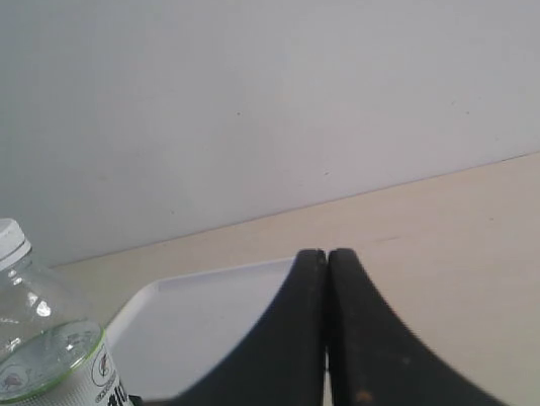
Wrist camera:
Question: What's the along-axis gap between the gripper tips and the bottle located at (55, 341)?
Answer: 129 millimeters

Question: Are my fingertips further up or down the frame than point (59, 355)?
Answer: up

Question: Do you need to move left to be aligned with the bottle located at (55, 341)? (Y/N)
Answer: Y

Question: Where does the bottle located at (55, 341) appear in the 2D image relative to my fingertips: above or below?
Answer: below

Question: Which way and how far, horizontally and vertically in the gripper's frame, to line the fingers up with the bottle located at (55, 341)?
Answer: 151 millimeters to the left and 128 millimeters down

